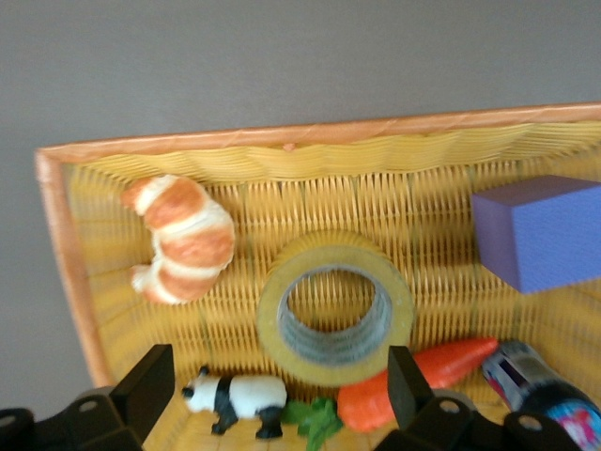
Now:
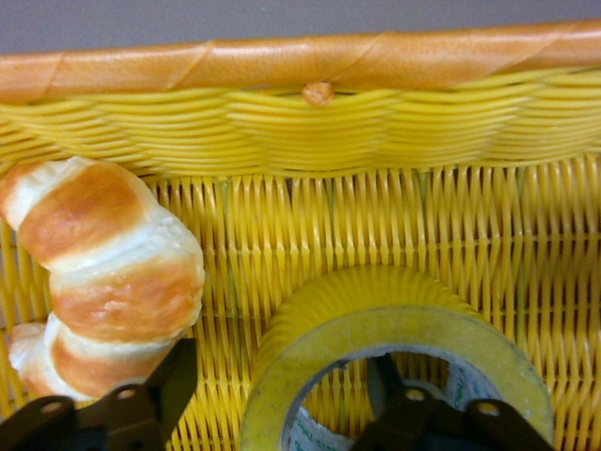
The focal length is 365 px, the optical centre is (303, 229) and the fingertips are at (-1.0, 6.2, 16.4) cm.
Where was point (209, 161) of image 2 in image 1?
[235, 174]
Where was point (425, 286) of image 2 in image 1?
[353, 238]
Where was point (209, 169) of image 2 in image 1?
[235, 178]
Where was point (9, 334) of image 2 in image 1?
[130, 270]
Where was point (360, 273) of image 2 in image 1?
[320, 234]
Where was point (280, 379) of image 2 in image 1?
[277, 282]
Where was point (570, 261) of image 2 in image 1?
[440, 226]
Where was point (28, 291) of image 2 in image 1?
[136, 249]
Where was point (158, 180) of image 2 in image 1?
[206, 184]
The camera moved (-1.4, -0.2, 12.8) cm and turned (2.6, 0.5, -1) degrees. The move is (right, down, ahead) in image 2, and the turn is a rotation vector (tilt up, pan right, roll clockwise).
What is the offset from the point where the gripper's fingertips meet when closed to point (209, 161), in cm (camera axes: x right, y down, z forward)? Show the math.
In image 1: (235, 174)
Lens distortion: small
Corrected for the turn = (235, 174) rotated by (-2.6, -0.5, 1) degrees = (233, 190)
Disparity in y = 190 - 161 = 29 px
Pixels from centre = 190 - 229 = -39 px
Depth = (focal length * move down - pixels from centre * move ahead) / disparity = (365 * (-0.2) - (-39) * 12.8) / 29 = (-73 - (-499.2)) / 29 = 426.2 / 29 = 14.7 cm
Right of the camera = (x - centre x) * depth / focal length = (209 - 303) * 14.7 / 365 = -3.8 cm
Down from the camera = (y - centre y) * depth / focal length = (161 - 229) * 14.7 / 365 = -2.7 cm
Offset = (right, down, depth) - fingertips = (-3.8, -2.7, 14.7) - (-1.0, 6.2, 16.4) = (-2.8, -8.9, -1.7) cm
Would the fingertips close on that exact spot? no
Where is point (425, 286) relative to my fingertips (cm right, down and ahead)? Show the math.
In image 1: (353, 238)
Lens distortion: small
Corrected for the turn = (353, 238) rotated by (-2.6, -0.5, 1) degrees = (350, 255)
Disparity in x = 350 - 425 = -75 px
Pixels from centre = 350 - 303 = 47 px
Depth = (focal length * move right - pixels from centre * move ahead) / disparity = (365 * (-1.4) - 47 * 12.8) / (-75) = (-511 - 601.6) / (-75) = -1112.6 / (-75) = 14.8 cm
Right of the camera = (x - centre x) * depth / focal length = (425 - 303) * 14.8 / 365 = 4.9 cm
Down from the camera = (y - centre y) * depth / focal length = (286 - 229) * 14.8 / 365 = 2.3 cm
Offset = (right, down, depth) - fingertips = (4.9, 2.3, 14.8) - (-1.0, 6.2, 16.4) = (5.9, -3.9, -1.6) cm
Would the fingertips close on that exact spot? no
